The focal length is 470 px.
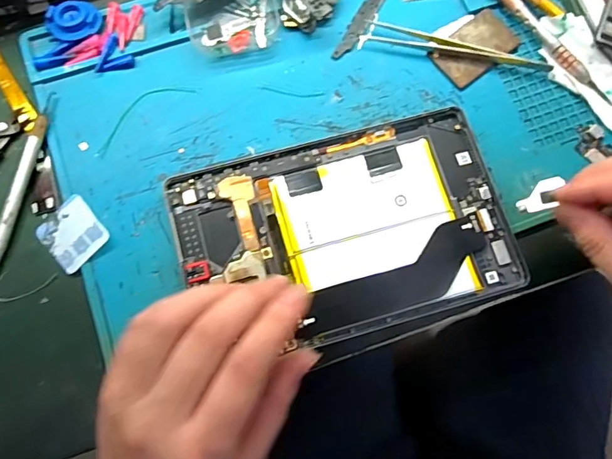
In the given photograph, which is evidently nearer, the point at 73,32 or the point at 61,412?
the point at 61,412

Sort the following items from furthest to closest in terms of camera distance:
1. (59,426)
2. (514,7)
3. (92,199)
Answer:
(514,7) > (92,199) > (59,426)

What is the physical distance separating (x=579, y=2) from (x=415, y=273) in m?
0.244

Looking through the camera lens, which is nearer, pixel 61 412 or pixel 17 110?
pixel 61 412

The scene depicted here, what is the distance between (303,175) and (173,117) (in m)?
0.098

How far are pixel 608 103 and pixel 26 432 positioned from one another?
42.6cm

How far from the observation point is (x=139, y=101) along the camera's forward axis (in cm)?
31.7

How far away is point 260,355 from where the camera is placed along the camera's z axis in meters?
0.209

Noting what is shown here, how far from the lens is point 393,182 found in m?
0.305

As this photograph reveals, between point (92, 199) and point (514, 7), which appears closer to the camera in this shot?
point (92, 199)

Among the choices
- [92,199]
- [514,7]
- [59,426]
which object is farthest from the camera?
[514,7]

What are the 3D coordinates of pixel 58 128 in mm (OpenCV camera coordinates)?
(-165, -67, 312)

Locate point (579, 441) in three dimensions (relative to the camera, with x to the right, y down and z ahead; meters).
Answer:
(0.287, 0.222, 0.491)

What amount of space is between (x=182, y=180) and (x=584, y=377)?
47.8cm

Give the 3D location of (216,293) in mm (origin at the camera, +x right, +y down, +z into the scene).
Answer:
(-43, 31, 226)

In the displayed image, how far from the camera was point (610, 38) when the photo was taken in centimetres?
32.3

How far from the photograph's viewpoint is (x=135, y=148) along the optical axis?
12.32 inches

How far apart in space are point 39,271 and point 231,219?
0.123 m

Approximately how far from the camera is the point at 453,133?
0.319 meters

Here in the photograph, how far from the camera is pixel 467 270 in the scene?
29.2cm

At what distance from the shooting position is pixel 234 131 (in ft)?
1.042

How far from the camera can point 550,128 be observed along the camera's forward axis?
1.061 ft

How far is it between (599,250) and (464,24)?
0.605 ft
